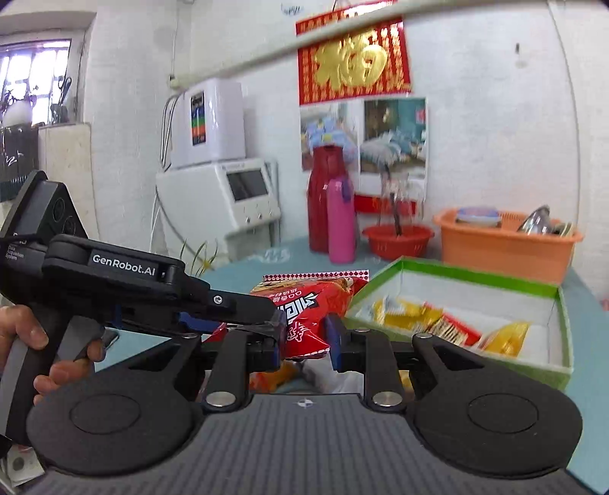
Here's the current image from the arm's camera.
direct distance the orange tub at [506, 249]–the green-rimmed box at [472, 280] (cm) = 10.3
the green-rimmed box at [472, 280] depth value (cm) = 35.4
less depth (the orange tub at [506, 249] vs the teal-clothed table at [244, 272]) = orange tub
